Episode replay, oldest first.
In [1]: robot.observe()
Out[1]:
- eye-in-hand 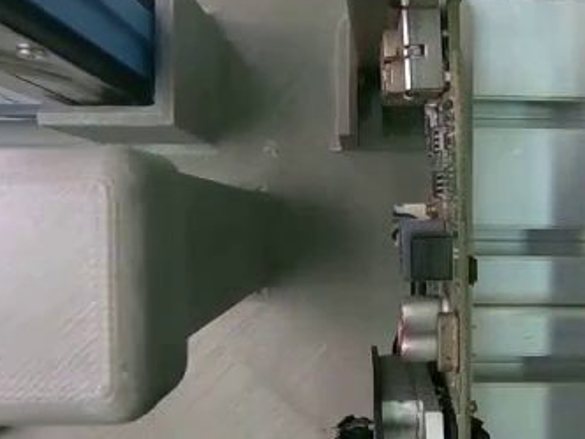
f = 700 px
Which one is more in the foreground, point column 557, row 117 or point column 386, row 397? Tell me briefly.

I'd say point column 386, row 397.

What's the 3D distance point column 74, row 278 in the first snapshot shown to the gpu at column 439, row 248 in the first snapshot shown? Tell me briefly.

~0.072 m

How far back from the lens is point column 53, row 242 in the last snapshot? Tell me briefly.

Around 0.070 m.

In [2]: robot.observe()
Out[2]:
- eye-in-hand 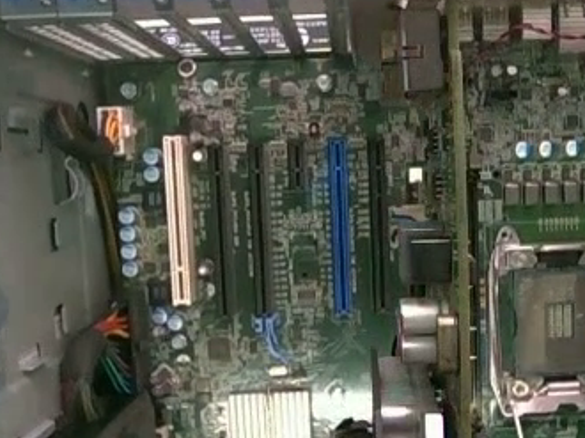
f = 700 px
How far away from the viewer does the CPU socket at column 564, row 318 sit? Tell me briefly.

Looks like 0.357 m.

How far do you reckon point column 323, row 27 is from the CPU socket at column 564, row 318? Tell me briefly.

My estimate is 0.198 m.

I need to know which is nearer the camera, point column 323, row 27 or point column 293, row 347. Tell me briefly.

Point column 323, row 27 sits closer.

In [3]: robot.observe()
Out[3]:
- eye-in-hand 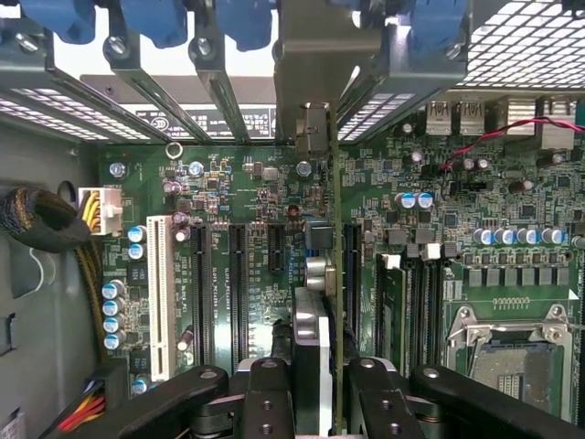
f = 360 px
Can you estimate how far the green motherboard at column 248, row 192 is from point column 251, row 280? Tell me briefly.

Best guess: 0.048 m.

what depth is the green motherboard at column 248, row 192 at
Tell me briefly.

Depth: 0.196 m.

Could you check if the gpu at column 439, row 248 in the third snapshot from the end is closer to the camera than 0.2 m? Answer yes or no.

Yes

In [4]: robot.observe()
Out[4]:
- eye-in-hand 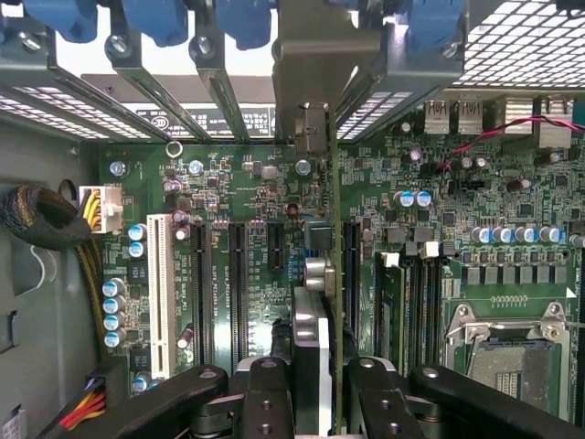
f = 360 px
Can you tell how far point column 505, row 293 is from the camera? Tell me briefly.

About 0.207 m.

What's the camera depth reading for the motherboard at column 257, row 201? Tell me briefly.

That's 0.198 m.

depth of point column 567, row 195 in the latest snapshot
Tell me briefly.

0.207 m or so.

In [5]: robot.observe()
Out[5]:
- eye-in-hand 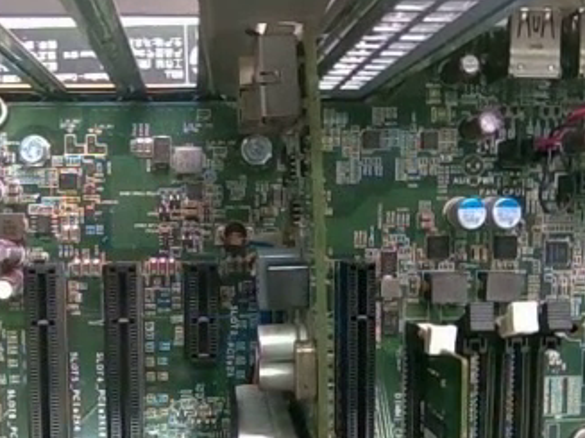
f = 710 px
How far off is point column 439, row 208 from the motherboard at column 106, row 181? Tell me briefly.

I get 0.090 m.

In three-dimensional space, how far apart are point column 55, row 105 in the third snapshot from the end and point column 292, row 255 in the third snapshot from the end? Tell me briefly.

Estimated: 0.126 m.

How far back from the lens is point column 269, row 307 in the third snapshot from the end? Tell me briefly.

About 0.199 m from the camera.

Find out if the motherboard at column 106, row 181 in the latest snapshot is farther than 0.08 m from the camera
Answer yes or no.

Yes

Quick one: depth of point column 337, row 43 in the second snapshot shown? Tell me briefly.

0.326 m from the camera.

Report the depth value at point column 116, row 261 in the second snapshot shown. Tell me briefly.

About 0.373 m from the camera.

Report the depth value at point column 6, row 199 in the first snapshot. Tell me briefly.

The camera is 0.071 m from point column 6, row 199 in the first snapshot.

